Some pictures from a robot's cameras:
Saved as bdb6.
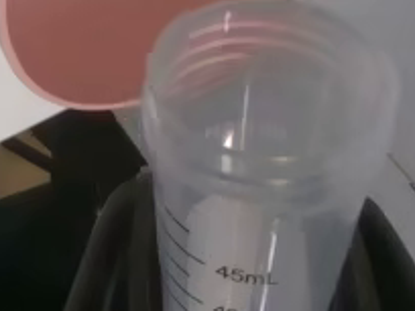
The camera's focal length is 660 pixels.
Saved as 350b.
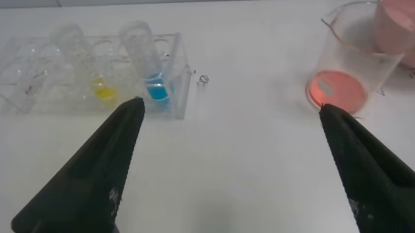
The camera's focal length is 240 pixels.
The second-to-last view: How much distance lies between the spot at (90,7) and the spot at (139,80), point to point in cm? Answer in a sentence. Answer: From the spot at (90,7) to the spot at (139,80) it is 3.6 centimetres.
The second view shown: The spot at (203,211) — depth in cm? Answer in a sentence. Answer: The camera sees the spot at (203,211) at a depth of 25.4 centimetres.
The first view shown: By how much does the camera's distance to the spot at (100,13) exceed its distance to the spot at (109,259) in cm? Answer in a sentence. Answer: Compared with the spot at (109,259), the spot at (100,13) is farther from the lens by 17.4 centimetres.
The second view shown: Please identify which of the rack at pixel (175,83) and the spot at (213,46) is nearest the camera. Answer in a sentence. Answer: Between the rack at pixel (175,83) and the spot at (213,46), the lens is nearest to the rack at pixel (175,83).
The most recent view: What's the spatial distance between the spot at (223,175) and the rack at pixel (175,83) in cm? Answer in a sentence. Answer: The spot at (223,175) and the rack at pixel (175,83) sit about 14.3 centimetres from each other.
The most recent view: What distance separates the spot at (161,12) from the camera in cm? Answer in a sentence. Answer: The z-distance from the camera to the spot at (161,12) is 45.2 centimetres.
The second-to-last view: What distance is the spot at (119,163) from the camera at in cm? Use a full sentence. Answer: The camera's distance to the spot at (119,163) comes out to 86.5 centimetres.
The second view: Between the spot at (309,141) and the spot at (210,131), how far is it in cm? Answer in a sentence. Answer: Measured in 3D, the distance from the spot at (210,131) to the spot at (309,141) is 12.0 centimetres.
